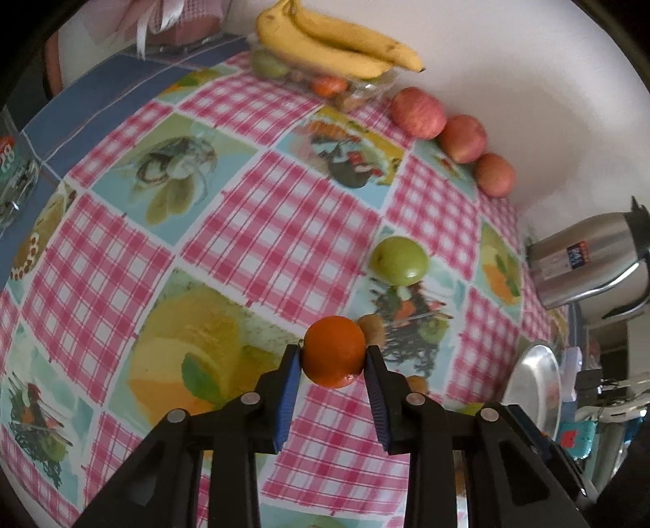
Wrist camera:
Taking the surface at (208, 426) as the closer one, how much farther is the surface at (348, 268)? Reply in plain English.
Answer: Something like 13.2 cm.
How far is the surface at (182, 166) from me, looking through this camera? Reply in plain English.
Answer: Looks like 16.4 cm.
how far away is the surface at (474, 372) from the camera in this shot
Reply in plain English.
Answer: Somewhere near 21.5 cm.
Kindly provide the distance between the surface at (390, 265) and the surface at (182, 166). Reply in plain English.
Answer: Roughly 18.8 cm in a straight line.
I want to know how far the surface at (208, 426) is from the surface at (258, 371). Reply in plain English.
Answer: Close to 8.9 cm.
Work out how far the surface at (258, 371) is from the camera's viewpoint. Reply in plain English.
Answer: Maybe 15.0 cm.
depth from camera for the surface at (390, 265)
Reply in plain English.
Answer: It's about 17.6 cm away.
